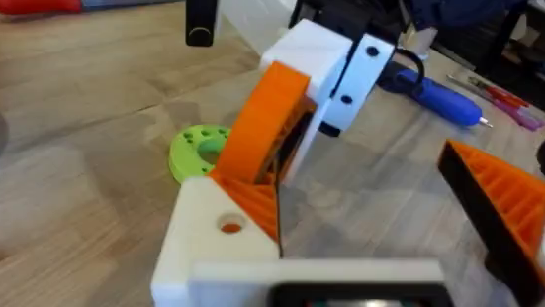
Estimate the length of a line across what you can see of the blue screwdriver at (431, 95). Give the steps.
Physical span ≈ 20.9 cm
Opposite edges: (391, 76), (491, 124)
Span in the image = √((491 - 391)² + (124 - 76)²) = 111 px
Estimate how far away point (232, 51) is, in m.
0.572
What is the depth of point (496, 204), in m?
0.129
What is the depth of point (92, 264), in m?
0.262
